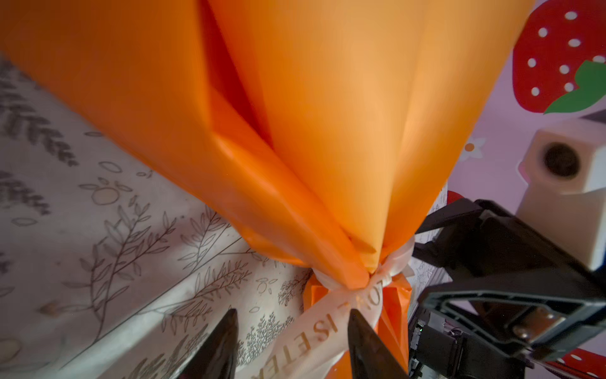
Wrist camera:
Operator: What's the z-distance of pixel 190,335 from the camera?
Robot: 11.4 cm
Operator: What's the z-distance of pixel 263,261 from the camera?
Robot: 14.3 cm
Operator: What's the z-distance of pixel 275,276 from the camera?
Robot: 15.3 cm
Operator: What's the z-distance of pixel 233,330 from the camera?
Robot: 8.0 cm
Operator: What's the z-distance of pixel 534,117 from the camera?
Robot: 42.4 cm
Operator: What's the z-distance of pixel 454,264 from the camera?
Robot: 19.9 cm
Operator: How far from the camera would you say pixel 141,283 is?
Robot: 9.6 cm
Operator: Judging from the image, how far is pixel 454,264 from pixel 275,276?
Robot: 17.2 cm
